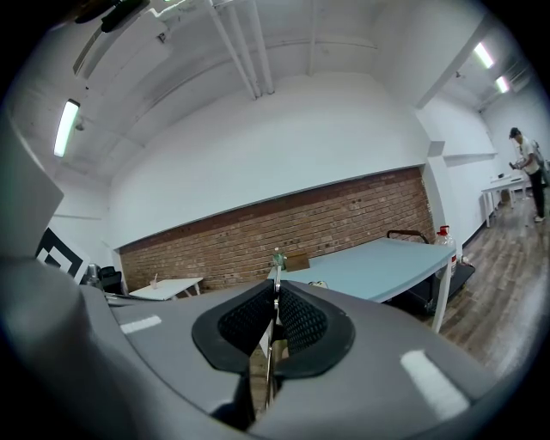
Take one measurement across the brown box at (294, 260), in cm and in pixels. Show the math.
Real size ≈ 18.5 cm
Opposite edges: (285, 263), (308, 258)
Apparent size = √((308 − 285)² + (263 − 258)²) = 24 px
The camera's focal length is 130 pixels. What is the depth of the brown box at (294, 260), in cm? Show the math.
Depth = focal length × real size / apparent size = 130 × 18.5 / 24 = 100.2 cm
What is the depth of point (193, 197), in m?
1.30
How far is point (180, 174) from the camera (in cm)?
135.4
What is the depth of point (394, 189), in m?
1.12
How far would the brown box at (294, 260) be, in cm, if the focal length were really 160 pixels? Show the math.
Depth = focal length × real size / apparent size = 160 × 18.5 / 24 = 123.3 cm
